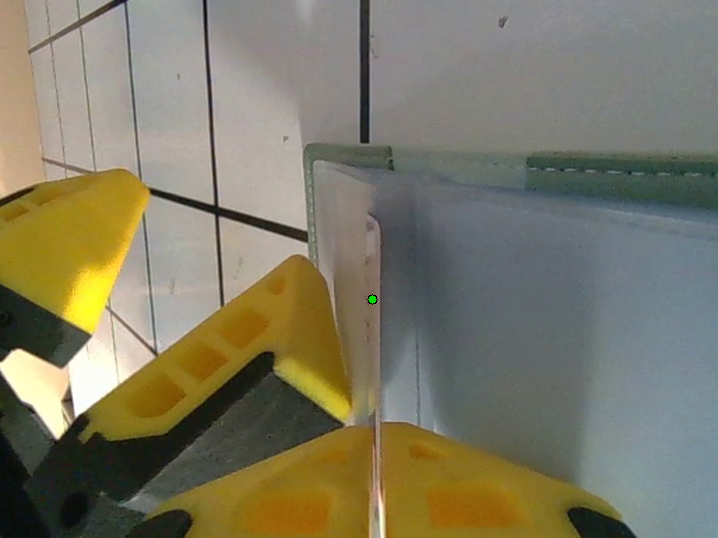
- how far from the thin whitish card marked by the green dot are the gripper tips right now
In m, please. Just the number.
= 0.041
